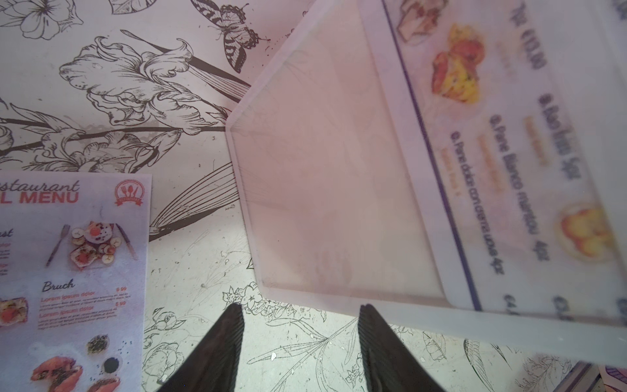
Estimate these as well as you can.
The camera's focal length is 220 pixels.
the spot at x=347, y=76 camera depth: 115 mm
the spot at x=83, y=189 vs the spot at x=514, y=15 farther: the spot at x=83, y=189
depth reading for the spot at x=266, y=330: 209 mm
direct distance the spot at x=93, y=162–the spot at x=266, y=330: 203 mm
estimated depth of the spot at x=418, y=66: 89 mm
